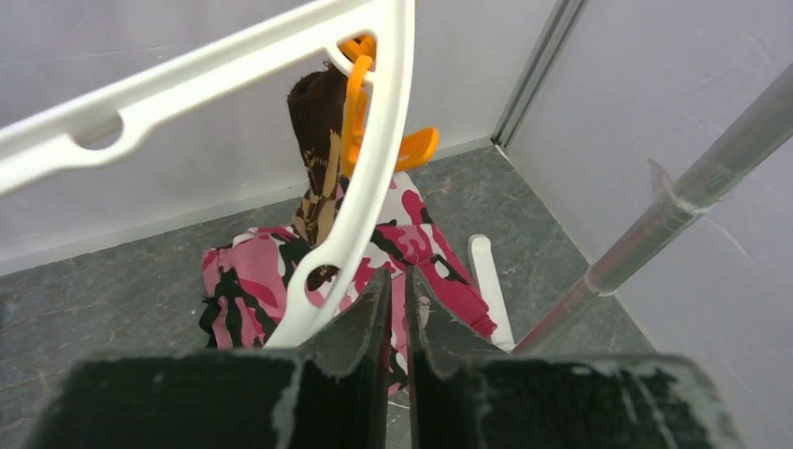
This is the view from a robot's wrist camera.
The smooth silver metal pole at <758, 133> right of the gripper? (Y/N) Y.
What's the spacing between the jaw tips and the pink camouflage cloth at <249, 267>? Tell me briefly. Close to 35.4 cm.
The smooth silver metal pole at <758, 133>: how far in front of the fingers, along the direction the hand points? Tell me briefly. 5.7 cm.
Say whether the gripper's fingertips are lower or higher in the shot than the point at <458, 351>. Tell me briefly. In the shot, the gripper's fingertips appear higher than the point at <458, 351>.
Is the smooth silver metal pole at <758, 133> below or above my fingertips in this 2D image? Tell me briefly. The smooth silver metal pole at <758, 133> appears above the fingertips in the 2D image.
